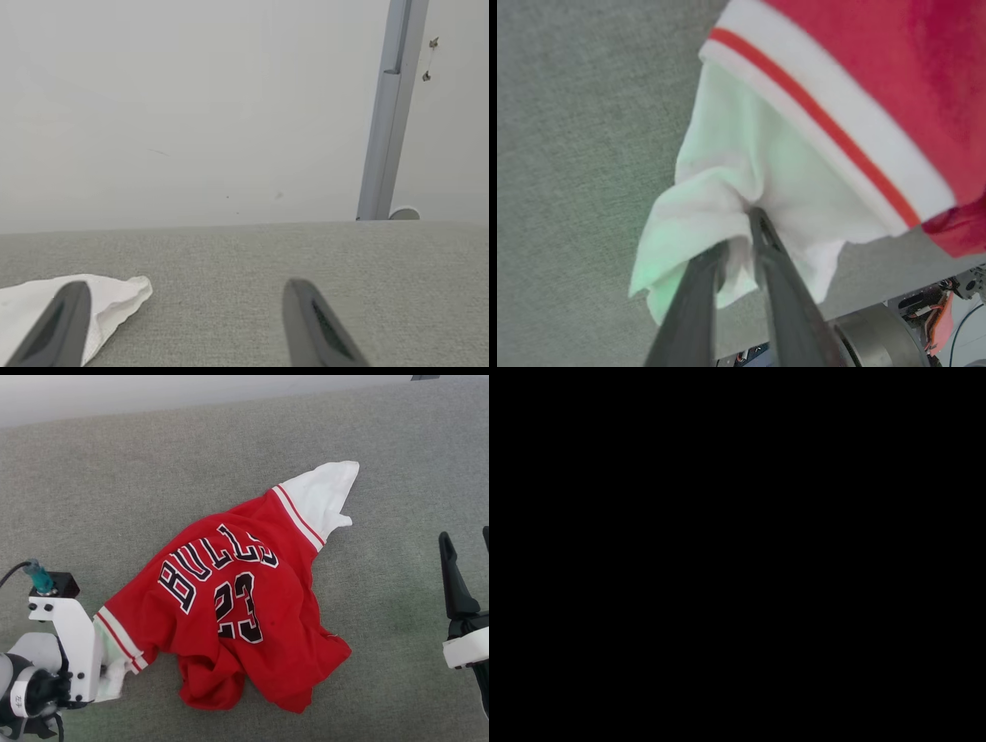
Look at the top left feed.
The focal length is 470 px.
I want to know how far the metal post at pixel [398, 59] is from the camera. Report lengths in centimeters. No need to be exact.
~63cm

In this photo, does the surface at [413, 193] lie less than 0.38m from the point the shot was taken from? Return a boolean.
false

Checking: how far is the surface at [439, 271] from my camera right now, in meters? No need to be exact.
~0.39m

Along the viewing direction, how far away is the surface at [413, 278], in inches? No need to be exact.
~15in

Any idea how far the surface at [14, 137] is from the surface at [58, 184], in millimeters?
~74mm

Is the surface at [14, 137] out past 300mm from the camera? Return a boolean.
true

